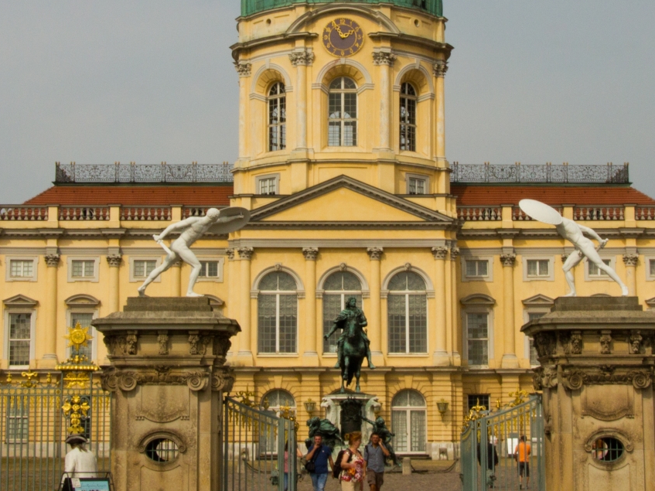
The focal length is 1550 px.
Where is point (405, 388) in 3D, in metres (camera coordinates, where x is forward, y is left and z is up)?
(64.22, -3.23, -5.89)

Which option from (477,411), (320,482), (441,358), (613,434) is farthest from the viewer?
(441,358)

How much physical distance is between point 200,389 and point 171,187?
172 ft

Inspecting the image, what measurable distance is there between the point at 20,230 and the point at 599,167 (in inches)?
1098

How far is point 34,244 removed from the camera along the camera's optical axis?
68112 millimetres

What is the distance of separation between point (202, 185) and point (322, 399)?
1616 centimetres

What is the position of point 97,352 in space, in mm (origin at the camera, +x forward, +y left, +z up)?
(66825, 9884, -4597)

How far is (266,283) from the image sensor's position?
64707 mm

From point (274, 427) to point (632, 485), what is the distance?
5665mm

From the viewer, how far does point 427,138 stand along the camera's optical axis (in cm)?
6917

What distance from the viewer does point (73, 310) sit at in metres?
68.0

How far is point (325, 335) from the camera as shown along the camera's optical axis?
63.9 metres

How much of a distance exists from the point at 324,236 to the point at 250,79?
878 centimetres

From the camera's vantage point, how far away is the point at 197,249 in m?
68.1

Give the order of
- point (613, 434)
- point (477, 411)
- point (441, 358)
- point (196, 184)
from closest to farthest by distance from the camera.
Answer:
point (613, 434)
point (477, 411)
point (441, 358)
point (196, 184)

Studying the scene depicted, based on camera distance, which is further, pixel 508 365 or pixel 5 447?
pixel 508 365

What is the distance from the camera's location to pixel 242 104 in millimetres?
68995

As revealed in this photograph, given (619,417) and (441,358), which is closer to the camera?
(619,417)

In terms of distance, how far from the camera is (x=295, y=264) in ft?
212

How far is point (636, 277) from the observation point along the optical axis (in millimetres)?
67843

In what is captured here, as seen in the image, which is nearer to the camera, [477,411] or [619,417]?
[619,417]

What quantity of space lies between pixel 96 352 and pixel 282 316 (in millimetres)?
8555

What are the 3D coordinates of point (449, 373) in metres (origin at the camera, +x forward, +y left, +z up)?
(64.01, -5.03, -5.24)
